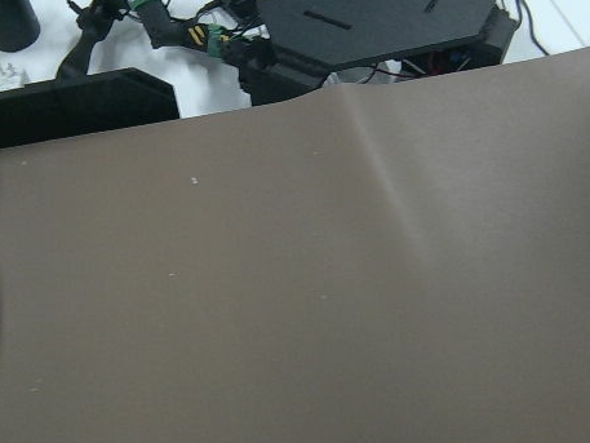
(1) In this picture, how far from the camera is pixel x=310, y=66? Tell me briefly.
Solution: From the viewpoint of this photo, pixel x=310, y=66 is 0.594 m away.
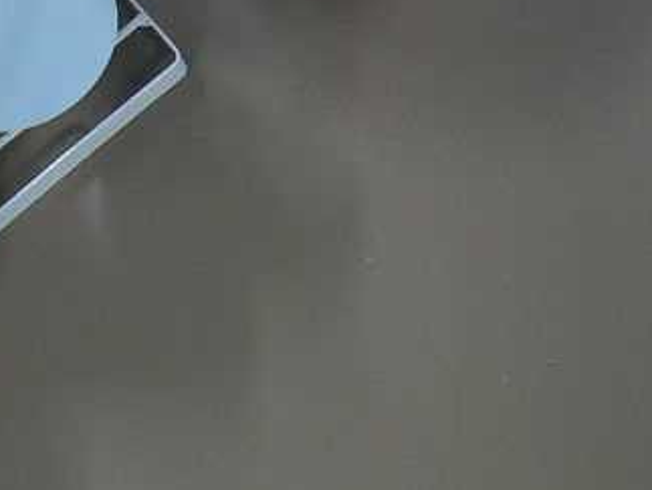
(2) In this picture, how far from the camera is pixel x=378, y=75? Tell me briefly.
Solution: From the viewpoint of this photo, pixel x=378, y=75 is 0.425 m away.
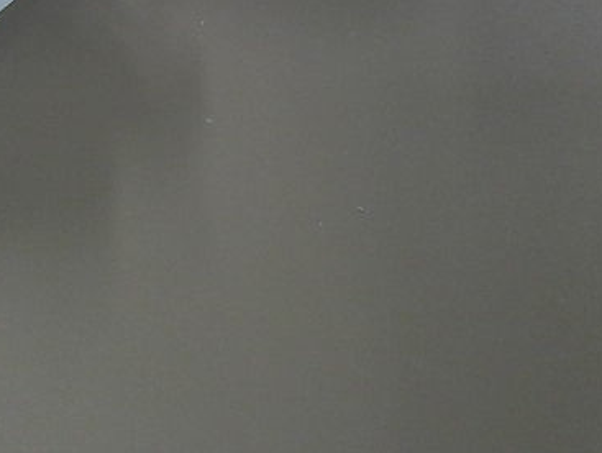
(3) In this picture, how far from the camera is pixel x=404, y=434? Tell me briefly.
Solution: From the viewpoint of this photo, pixel x=404, y=434 is 0.397 m away.
